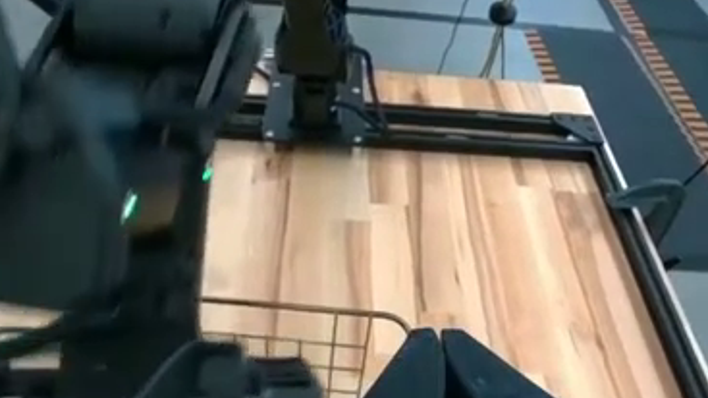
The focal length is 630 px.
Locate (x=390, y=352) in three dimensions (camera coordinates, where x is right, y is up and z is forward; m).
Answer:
(0.035, -0.146, 0.588)

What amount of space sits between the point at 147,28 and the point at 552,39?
114.40 inches

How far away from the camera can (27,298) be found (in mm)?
199

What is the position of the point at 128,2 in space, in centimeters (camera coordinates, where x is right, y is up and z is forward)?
(-8.9, 7.7, 25.7)

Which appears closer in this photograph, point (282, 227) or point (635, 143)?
point (282, 227)

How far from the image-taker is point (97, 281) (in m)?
0.201

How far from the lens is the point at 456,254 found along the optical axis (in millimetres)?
689

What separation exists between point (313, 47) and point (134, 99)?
1.544 ft

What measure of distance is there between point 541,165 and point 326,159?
28.0 cm

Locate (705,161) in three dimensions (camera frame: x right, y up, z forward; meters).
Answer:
(1.328, 0.142, 2.314)

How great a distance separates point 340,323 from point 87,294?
424 millimetres

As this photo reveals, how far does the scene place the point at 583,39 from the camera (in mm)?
2934

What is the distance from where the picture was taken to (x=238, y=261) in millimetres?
655

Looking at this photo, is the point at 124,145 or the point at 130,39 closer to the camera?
the point at 124,145

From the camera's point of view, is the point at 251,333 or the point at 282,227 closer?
the point at 251,333

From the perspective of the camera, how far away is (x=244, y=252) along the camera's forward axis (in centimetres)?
66.7

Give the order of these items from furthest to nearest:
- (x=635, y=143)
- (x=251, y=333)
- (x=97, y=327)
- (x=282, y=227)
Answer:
(x=635, y=143), (x=282, y=227), (x=251, y=333), (x=97, y=327)

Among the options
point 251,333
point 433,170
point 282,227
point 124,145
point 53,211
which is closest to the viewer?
point 53,211

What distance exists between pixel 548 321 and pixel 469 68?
82.62 inches

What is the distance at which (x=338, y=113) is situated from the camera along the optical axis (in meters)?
0.803

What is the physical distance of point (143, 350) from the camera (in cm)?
25.2

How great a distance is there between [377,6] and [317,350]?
2.569 metres

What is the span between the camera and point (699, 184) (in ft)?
7.232
